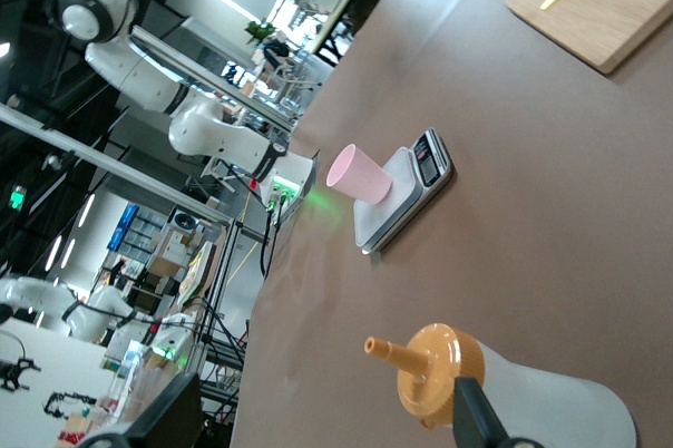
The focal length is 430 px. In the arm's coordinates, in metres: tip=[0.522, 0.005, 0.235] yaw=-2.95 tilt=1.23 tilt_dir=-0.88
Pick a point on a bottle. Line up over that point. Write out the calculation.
Bottle: at (535, 403)
Where the gripper would land: below the picture
Gap right in the picture ~ -0.017 m
Gap up in the picture ~ 0.047 m
Picture right, in the arm's axes = (cos(yaw), sin(yaw)) = (cos(-2.95), sin(-2.95)) = (-0.982, -0.190)
Picture up, in the arm's axes = (-sin(yaw), cos(yaw)) = (0.190, -0.982)
Move = gap right * picture right + gap up * picture up = -0.017 * (-0.982, -0.190) + 0.047 * (0.190, -0.982) = (0.026, -0.043) m
Target = tip + move = (0.522, 0.005) + (0.026, -0.043) = (0.548, -0.038) m
Length of the move = sqrt(0.026**2 + (-0.043)**2) = 0.050 m
Lined up to begin with (within 0.02 m)? 0.050 >= 0.02, so no
